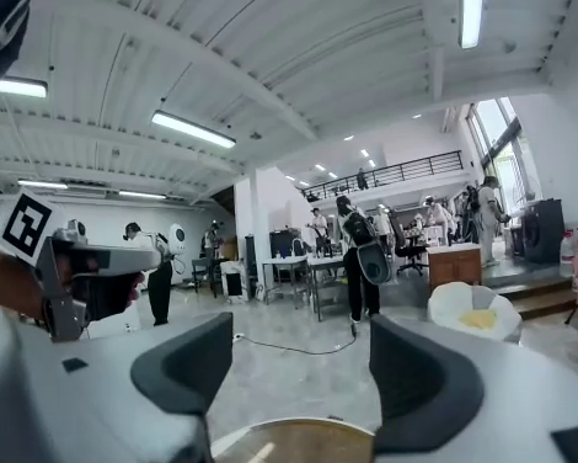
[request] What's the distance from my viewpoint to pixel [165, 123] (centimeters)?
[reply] 181.5 centimeters.
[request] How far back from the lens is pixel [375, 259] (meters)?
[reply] 1.930 meters.
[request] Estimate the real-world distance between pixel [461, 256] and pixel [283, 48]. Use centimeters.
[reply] 290.7 centimeters.
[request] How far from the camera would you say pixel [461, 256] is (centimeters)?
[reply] 159.1 centimeters.
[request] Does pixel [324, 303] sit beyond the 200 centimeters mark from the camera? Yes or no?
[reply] Yes.
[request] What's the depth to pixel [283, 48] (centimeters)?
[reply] 137.4 centimeters.
